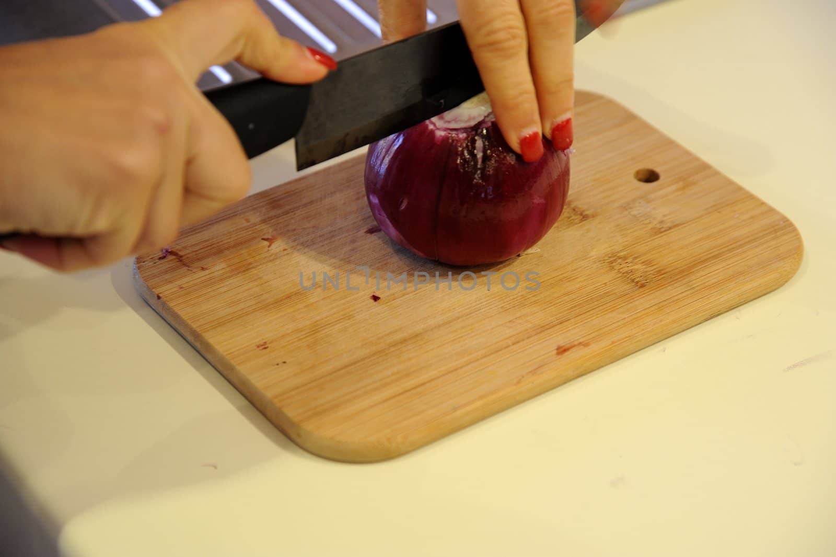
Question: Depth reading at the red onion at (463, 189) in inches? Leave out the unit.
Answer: 21.7

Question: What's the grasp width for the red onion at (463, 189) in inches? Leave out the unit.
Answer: 3.3

